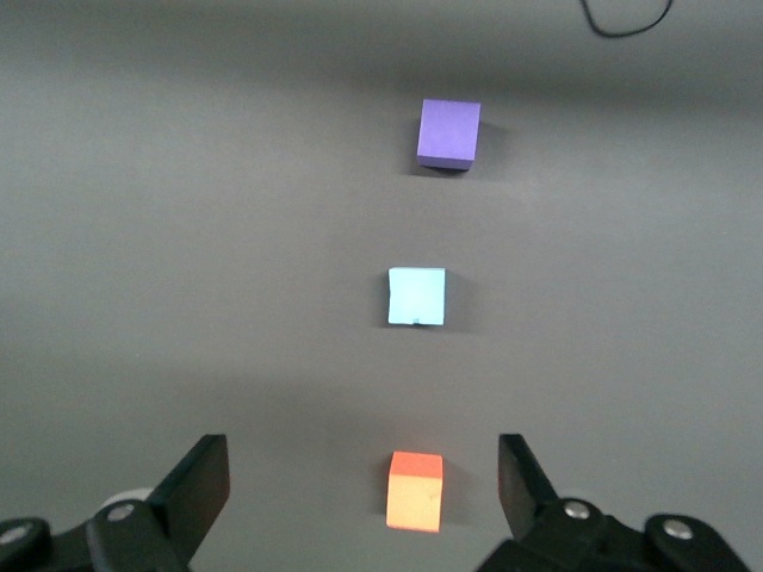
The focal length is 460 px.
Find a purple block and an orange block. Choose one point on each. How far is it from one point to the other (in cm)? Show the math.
Purple block: pixel (450, 134), depth ≈ 49.3 cm
Orange block: pixel (416, 491), depth ≈ 51.9 cm
Offset in the image plane ≈ 39.6 cm
Depth offset = 51.9 - 49.3 = 2.6 cm
Straight-line distance = √(offset in the image plane² + depth offset²) = √(39.6² + 2.6²) = 39.7 cm
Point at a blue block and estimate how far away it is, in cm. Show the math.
Pixel: (416, 297)
Edge pixels: (388, 296), (446, 296)
Apparent size = 446 - 388 = 58 px
Actual size ≈ 6.8 cm
Distance from the camera = focal length × actual size / apparent size = 460 × 6.8 / 58 = 53.9 cm
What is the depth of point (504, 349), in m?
0.56
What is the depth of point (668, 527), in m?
0.10
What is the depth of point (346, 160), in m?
0.56
